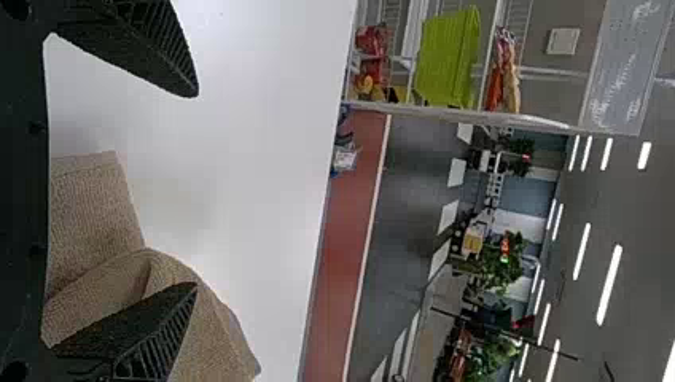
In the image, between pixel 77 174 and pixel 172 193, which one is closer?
pixel 77 174

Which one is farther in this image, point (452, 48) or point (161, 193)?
point (452, 48)

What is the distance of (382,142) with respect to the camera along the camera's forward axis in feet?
10.034

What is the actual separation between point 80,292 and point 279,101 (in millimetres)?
295

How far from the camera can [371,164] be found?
2.979 meters

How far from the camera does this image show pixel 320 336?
294.8cm

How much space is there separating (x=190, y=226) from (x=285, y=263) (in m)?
0.201

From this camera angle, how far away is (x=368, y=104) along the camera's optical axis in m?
1.442

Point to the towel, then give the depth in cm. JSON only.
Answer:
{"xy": [91, 218], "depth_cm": 25.3}

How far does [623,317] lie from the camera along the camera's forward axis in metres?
4.481

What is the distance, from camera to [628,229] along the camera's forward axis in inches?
197.47

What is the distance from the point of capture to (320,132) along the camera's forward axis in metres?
0.539

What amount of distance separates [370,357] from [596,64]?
12.133 feet

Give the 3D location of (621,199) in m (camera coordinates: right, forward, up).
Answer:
(4.624, 5.557, -0.167)

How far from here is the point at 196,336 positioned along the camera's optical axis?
23.9cm

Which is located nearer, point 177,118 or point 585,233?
point 177,118

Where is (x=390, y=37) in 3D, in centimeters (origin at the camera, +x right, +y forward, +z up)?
(26.4, 170.9, 75.8)

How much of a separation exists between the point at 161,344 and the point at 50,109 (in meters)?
0.186
